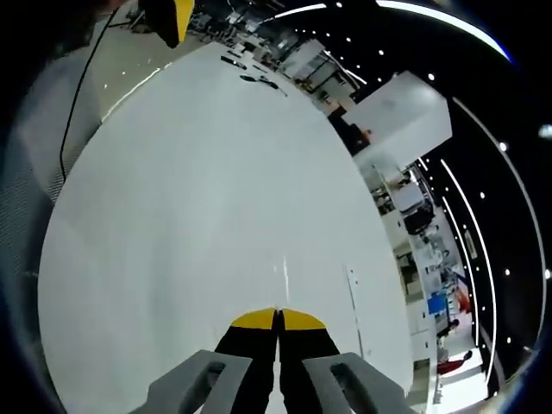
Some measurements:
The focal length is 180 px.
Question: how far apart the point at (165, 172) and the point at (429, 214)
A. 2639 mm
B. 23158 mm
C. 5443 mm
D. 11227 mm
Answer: A.

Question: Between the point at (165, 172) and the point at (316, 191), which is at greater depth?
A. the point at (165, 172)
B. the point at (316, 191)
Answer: B.

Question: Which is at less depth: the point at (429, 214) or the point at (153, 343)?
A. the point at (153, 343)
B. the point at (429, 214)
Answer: A.

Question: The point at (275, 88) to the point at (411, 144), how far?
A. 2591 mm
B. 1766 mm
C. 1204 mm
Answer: A.

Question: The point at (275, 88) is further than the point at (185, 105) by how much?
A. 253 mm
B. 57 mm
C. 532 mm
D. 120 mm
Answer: C.

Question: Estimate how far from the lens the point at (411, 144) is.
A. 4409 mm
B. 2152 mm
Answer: B.

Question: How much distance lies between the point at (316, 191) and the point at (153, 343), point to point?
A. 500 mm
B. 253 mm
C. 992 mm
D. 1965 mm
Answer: A.

